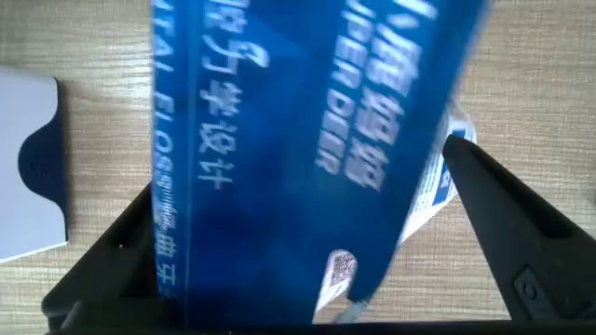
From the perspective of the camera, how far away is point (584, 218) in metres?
0.192

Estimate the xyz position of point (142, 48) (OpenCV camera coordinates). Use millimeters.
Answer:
(-102, -78, 202)

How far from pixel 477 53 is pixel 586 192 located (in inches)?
4.44

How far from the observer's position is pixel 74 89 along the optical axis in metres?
0.206

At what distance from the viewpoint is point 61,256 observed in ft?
0.705

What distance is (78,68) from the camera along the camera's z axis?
0.671 ft

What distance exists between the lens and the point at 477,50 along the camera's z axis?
0.620 ft

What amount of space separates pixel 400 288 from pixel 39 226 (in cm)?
23.8

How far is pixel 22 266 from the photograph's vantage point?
217mm

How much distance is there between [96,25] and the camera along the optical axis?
201 mm

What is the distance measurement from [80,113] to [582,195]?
1.101ft

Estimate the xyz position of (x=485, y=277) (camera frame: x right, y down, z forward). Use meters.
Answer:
(0.126, 0.074, 0.199)

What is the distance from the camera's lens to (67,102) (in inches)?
8.14

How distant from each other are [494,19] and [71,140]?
0.290 meters

